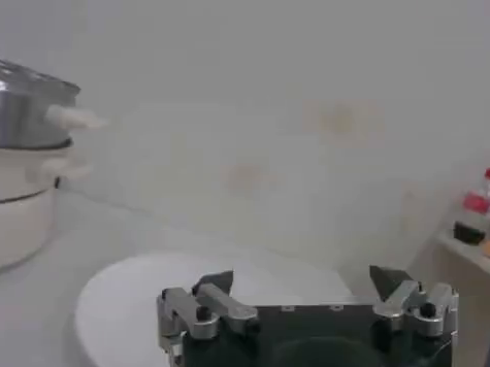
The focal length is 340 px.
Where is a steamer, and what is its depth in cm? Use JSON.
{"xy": [2, 165], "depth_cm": 33.1}
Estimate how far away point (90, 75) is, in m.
0.653
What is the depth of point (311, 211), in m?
0.735
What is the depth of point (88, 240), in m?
0.516
